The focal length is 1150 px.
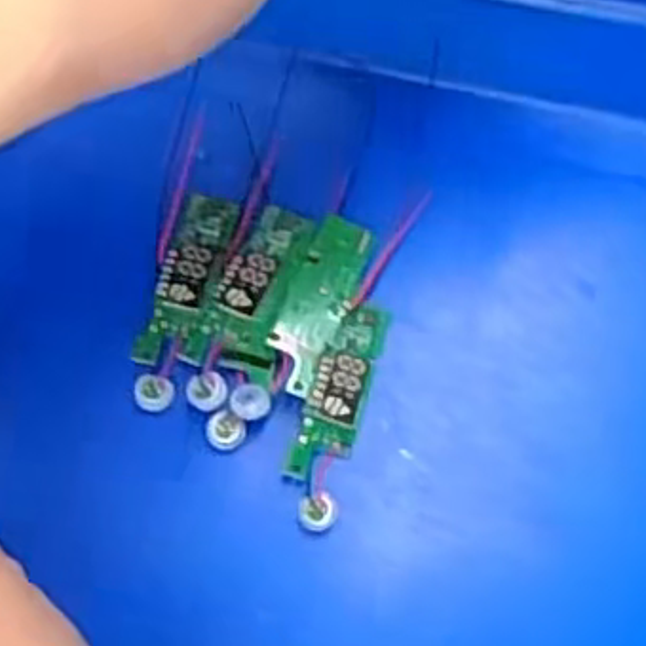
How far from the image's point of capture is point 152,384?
0.809ft

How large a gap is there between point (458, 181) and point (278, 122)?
4.4cm

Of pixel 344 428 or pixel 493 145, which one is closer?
pixel 344 428

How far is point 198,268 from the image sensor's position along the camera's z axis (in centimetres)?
25.8

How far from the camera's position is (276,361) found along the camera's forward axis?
247 millimetres

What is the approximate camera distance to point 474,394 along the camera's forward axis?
25.8 centimetres

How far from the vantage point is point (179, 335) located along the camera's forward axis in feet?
0.825

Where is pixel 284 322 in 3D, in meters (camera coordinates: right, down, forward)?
(-0.008, 0.000, 0.248)

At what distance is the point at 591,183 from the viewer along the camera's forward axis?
27.3 cm

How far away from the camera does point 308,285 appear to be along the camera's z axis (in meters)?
0.252

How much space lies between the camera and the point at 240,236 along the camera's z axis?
0.261m

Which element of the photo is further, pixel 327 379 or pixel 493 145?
pixel 493 145

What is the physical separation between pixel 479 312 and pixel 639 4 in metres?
0.077

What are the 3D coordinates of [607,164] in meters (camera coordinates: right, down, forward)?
(0.068, -0.037, 0.273)

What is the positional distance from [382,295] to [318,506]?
0.166 ft

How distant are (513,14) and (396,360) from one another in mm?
84

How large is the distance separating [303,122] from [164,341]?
61 millimetres

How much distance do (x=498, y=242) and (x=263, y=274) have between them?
56 mm

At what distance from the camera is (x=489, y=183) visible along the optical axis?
0.882 feet

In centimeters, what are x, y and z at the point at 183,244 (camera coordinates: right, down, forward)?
(-3.1, -1.7, 26.2)
